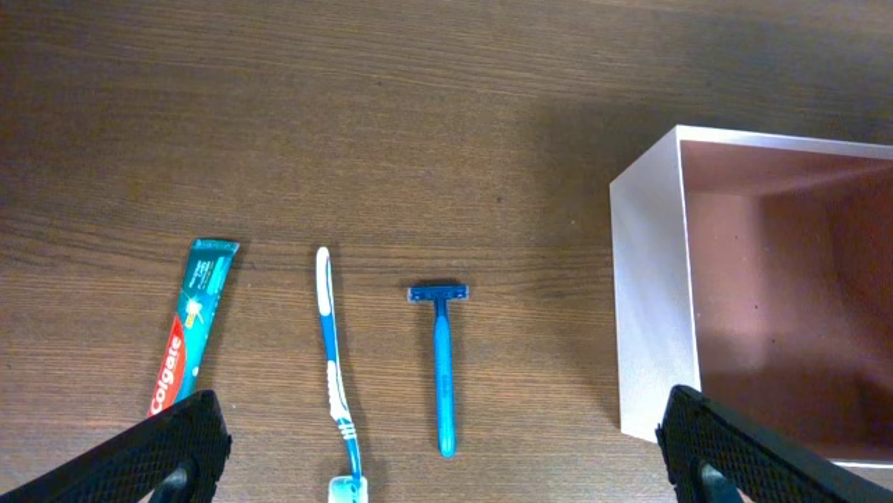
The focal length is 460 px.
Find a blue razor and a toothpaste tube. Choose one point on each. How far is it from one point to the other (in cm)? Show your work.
Blue razor: at (451, 292), depth ≈ 32.1 cm
Toothpaste tube: at (212, 252), depth ≈ 31.3 cm
Difference in the image plane ≈ 16.8 cm
Depth difference = 32.1 − 31.3 = 0.8 cm
Distance = √(difference in the image plane² + depth difference²) = √(16.8² + 0.8²) = 16.8 cm
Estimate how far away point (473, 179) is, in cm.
35.7
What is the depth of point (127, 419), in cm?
28.9
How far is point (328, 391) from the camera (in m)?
0.305
